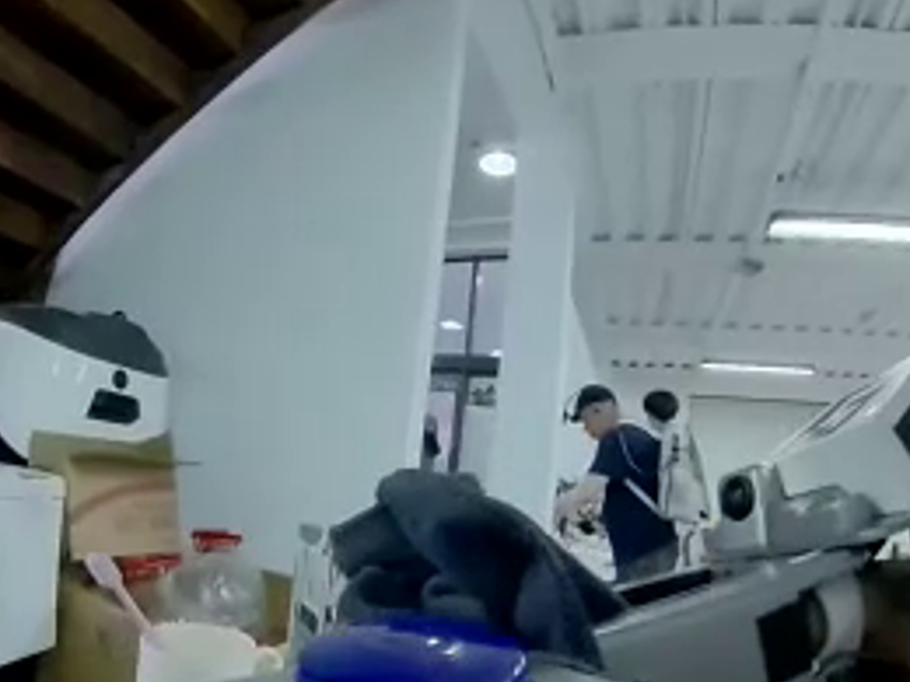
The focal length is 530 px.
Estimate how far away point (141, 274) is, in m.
1.743
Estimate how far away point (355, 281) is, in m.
1.401
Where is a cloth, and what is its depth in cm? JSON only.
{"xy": [439, 547], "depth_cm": 13.6}
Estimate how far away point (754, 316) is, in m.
4.342
